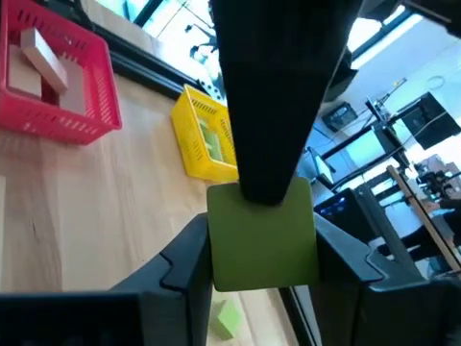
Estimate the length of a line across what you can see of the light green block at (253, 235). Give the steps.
Physical size ≈ 2.9 cm
Endpoints: (210, 239), (314, 230)
Size in the image = √((314 - 210)² + (239 - 230)²) = 104 px
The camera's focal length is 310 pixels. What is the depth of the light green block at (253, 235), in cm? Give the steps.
Distance from the camera = focal length × physical size / size in the image = 310 × 2.9 / 104 = 8.6 cm
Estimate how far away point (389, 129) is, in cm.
329.6
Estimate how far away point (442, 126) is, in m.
3.07
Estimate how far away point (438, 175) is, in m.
3.17
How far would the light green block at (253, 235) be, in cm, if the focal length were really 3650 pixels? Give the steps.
Distance from the camera = focal length × physical size / size in the image = 3650 × 2.9 / 104 = 101.8 cm
